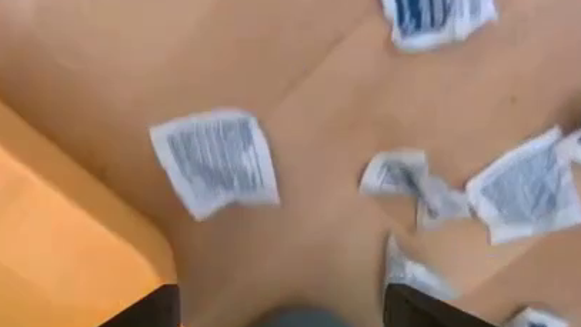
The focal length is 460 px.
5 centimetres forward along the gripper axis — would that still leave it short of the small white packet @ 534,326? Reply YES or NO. YES
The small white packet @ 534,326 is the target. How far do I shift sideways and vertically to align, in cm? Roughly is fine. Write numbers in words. Right by fifteen centimetres and down by eight centimetres
